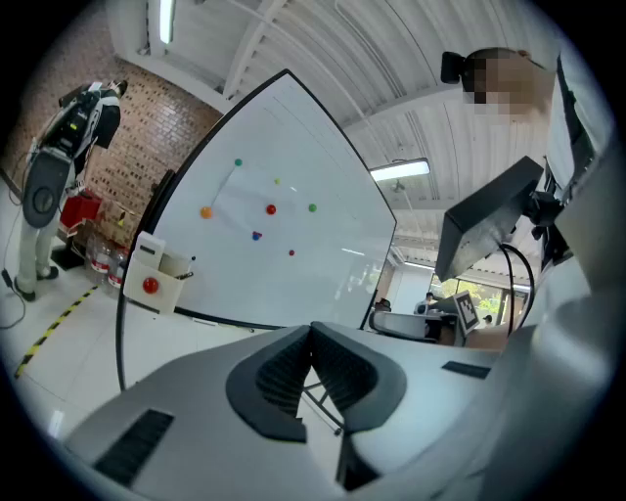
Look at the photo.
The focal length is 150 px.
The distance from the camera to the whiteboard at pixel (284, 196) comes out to 0.514 metres.
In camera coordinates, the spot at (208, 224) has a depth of 0.375 metres.
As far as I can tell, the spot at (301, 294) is 0.633 metres from the camera.
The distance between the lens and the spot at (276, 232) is 0.517 metres.
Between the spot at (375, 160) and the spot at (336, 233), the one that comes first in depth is the spot at (336, 233).
